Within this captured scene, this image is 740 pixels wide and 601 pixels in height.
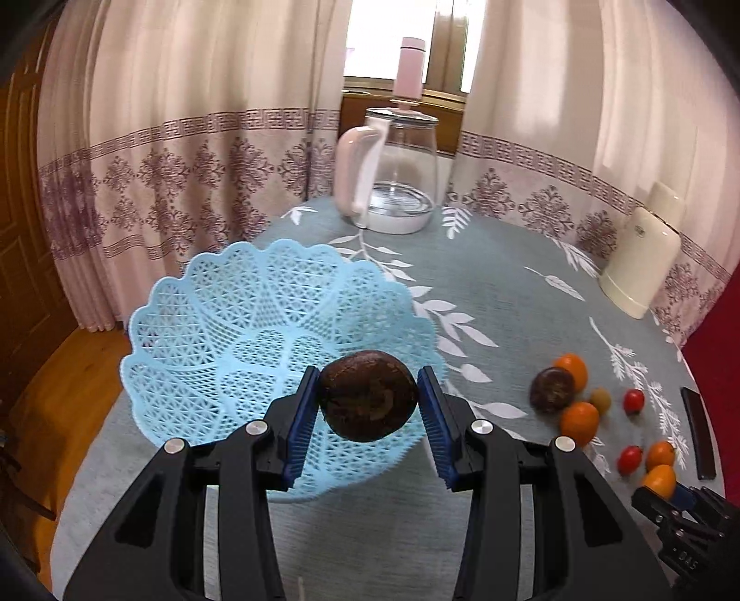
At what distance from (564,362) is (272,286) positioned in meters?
0.288

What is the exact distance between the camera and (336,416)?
0.345ft

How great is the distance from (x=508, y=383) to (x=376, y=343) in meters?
0.129

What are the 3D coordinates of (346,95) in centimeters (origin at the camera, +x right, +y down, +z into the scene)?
(-4.6, -46.4, 51.5)

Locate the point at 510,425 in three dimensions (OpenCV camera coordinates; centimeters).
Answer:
(11.8, 10.1, 19.7)

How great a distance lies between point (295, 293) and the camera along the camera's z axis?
0.258m

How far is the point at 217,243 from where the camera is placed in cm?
68.0

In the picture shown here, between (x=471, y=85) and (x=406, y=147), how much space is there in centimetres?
24.8

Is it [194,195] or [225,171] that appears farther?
[194,195]

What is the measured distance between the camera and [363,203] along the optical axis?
40.5 centimetres

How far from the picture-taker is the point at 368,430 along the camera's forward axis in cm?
10.6

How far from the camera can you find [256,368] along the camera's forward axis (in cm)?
20.6

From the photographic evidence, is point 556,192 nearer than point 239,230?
Yes

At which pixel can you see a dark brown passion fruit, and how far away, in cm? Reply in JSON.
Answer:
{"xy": [368, 401], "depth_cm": 10.6}

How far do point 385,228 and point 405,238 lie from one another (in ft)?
0.118

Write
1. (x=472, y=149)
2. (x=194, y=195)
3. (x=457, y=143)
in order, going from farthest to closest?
1. (x=194, y=195)
2. (x=457, y=143)
3. (x=472, y=149)

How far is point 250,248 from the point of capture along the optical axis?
0.238 metres

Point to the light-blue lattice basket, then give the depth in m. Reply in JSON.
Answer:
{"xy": [222, 324], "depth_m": 0.220}

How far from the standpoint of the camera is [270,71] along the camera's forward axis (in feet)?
1.424
